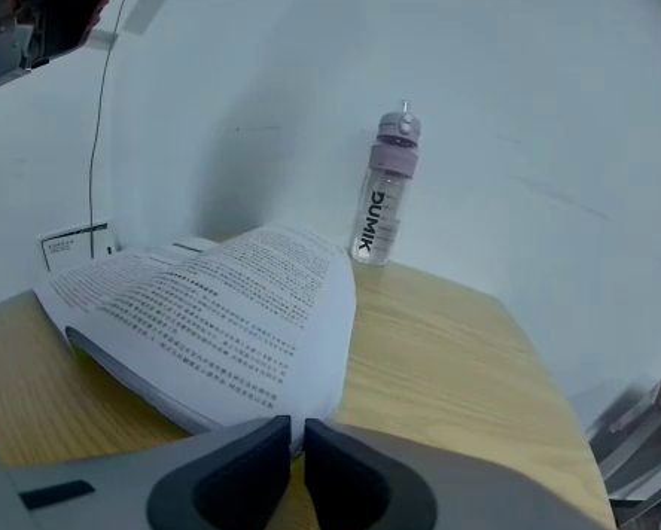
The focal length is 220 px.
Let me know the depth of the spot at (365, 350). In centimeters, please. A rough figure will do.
~19 cm

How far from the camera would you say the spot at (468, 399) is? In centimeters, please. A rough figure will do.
~15 cm

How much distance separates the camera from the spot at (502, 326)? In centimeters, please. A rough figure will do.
~31 cm

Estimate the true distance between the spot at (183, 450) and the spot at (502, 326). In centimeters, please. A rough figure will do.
~41 cm

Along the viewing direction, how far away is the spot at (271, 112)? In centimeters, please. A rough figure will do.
~51 cm

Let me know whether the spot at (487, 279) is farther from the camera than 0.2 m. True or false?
True

